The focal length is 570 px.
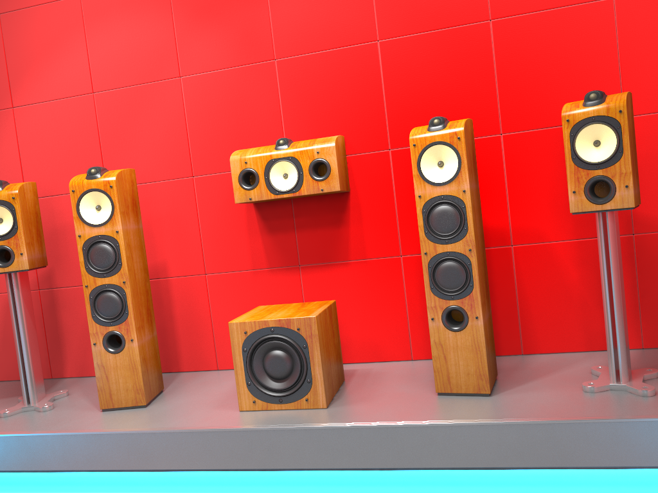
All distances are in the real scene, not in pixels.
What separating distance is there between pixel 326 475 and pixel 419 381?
1.77ft

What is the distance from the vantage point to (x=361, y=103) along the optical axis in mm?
2657

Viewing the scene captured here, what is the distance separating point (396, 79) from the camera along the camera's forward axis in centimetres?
261

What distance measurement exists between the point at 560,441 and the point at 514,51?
162 cm

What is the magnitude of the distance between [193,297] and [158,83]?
110 cm

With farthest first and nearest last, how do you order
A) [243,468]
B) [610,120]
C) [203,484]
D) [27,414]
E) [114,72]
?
[114,72], [27,414], [203,484], [243,468], [610,120]

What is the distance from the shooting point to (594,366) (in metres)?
2.24

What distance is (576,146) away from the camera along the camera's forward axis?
198 cm

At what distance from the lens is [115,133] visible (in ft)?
9.70

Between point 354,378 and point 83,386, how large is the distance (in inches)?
56.6

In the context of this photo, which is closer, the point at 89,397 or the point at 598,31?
the point at 598,31

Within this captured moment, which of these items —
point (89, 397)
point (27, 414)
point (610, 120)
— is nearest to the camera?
point (610, 120)

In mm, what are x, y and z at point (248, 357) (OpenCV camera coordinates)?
(-311, 431, 2218)

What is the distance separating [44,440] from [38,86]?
1.84 metres

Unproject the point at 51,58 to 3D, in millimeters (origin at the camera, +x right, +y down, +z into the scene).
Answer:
(-1465, -995, 3005)

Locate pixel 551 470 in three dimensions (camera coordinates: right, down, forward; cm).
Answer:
(78, 79, 201)

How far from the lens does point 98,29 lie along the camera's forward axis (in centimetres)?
293

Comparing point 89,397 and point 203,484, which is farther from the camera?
point 89,397

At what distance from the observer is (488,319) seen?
2207mm

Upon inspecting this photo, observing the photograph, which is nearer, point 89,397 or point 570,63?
point 570,63

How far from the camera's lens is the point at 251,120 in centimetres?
278

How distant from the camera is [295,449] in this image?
202cm

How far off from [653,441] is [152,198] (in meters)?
2.40
